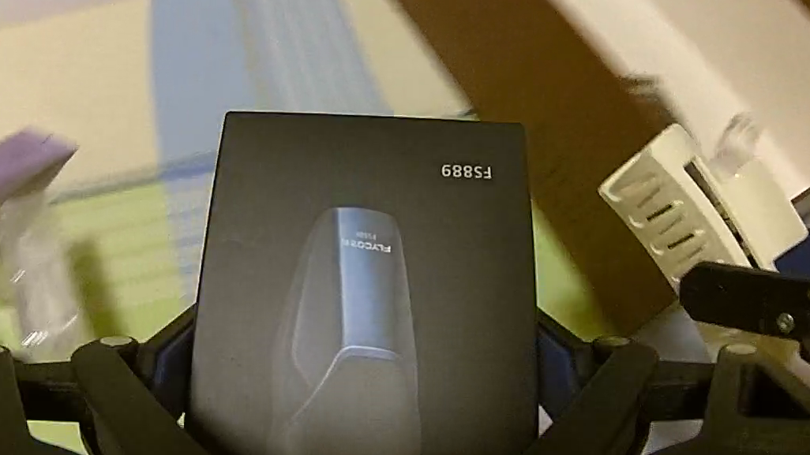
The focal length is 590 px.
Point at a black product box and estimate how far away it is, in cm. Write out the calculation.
Position in the image: (365, 293)
Edge pixels: (199, 289), (534, 300)
Span in the image = sqrt((534 - 199)^2 + (300 - 289)^2) = 335 px
Physical span ≈ 7.6 cm
Depth = focal length * physical span / span in the image = 590 * 7.6 / 335 = 13.4 cm
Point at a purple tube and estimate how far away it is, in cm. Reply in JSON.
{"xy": [24, 158], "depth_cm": 29.3}
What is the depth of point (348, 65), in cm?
39.0
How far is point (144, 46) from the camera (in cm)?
38.3
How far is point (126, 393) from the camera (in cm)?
7.9
